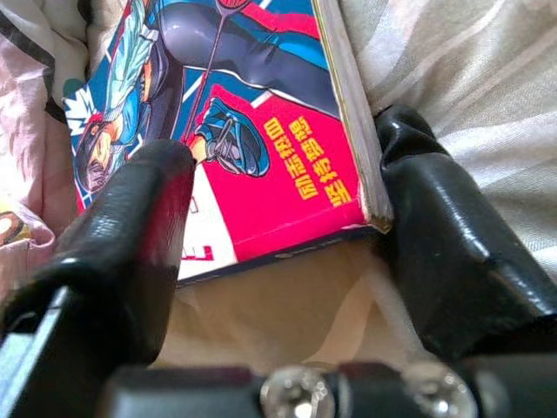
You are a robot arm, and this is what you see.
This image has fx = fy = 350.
Of the surface at (102,158) and the surface at (521,367), the one in front from the camera's view is the surface at (521,367).
The direct distance between the surface at (360,232) and the surface at (521,367) works out to 4.3 cm.
Between the surface at (435,164) and the surface at (272,89), the one closer to the camera is the surface at (435,164).
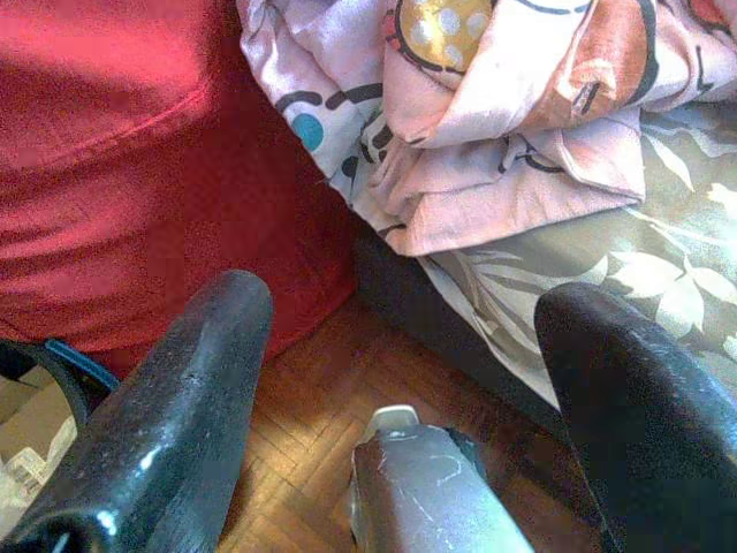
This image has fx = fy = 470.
Of the surface at (154,53) and the surface at (555,373), the one in front from the camera's view is the surface at (555,373).
The direct distance between the surface at (679,88) and the surface at (500,307) works out to 21.0 cm.
Between the surface at (141,100) and the surface at (500,307), the one closer to the camera is the surface at (141,100).
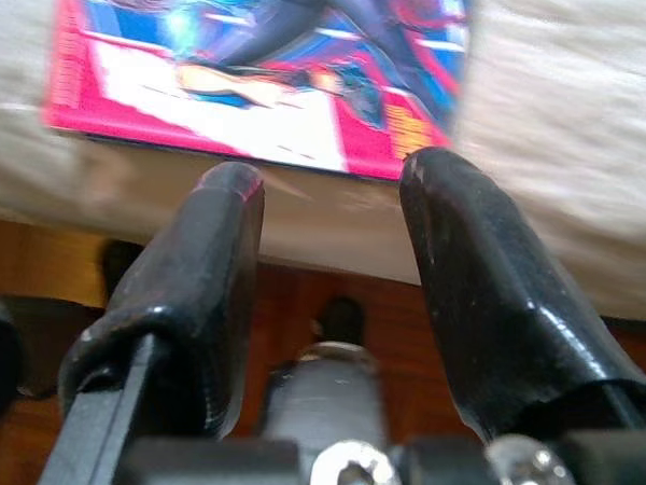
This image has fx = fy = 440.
Of the surface at (11,67) and the surface at (417,223), the one in front from the camera's view is the surface at (417,223).
The direct distance between the surface at (625,231) and the surface at (488,10) works out to 13.2 cm.
